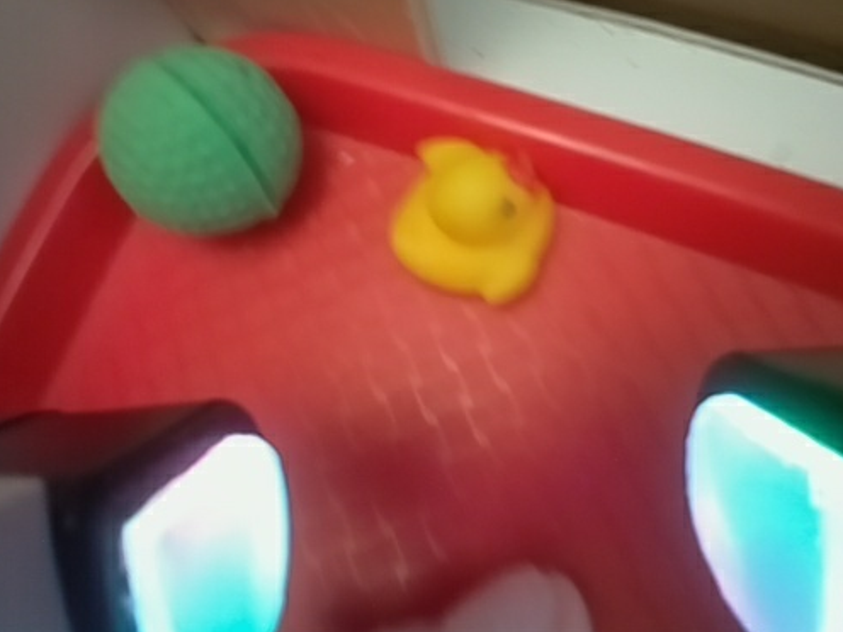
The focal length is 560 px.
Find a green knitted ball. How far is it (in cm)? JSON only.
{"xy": [199, 138], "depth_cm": 10.5}
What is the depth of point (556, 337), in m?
0.12
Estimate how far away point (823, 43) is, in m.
0.14
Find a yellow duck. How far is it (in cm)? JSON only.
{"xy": [473, 220], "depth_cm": 10.6}
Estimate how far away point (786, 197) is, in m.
0.11
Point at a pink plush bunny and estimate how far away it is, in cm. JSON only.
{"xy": [497, 607], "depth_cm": 8.8}
